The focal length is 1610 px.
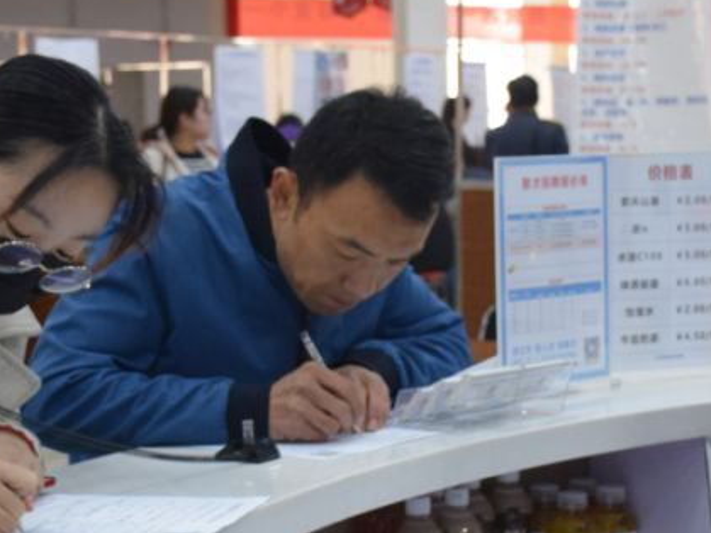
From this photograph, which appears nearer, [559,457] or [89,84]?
[89,84]

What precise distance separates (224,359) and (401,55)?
8263mm

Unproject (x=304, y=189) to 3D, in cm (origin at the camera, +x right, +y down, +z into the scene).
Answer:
(-7, -11, 235)

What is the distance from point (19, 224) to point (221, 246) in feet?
2.17

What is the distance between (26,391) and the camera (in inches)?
77.3

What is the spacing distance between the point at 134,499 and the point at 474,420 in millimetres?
649

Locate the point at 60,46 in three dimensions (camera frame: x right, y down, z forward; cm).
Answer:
(-166, -123, 925)

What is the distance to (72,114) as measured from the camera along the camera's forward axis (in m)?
1.75

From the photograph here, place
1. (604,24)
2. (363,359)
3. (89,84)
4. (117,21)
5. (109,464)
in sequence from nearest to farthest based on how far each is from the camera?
(89,84) < (109,464) < (363,359) < (604,24) < (117,21)

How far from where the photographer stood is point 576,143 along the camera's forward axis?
538cm

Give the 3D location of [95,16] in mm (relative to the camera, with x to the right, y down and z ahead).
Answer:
(-2568, -2473, 16305)

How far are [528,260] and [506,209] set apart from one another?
0.32ft

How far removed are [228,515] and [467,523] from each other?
75cm

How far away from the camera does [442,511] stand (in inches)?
95.4

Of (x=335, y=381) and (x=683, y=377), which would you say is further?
(x=683, y=377)

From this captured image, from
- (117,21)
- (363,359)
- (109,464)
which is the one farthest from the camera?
(117,21)

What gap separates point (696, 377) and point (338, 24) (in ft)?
50.1

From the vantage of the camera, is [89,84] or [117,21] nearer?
[89,84]

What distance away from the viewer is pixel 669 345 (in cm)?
280

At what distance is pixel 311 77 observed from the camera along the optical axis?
11.0 meters

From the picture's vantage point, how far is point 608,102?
16.9ft

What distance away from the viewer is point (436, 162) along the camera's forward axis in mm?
2269

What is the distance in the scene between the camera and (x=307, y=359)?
8.22 feet
